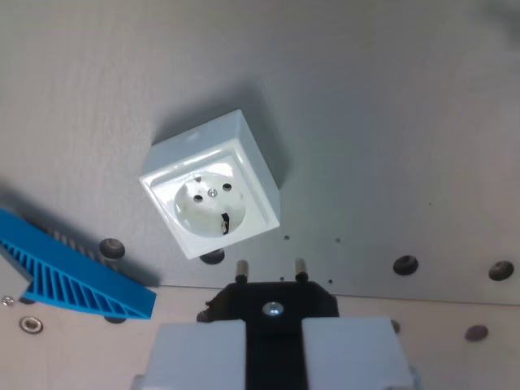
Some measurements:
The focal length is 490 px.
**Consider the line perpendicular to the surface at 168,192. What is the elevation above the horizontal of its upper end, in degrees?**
85

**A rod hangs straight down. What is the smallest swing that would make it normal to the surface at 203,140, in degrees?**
88

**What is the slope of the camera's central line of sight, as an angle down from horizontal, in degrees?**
61

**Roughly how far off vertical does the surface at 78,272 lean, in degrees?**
2

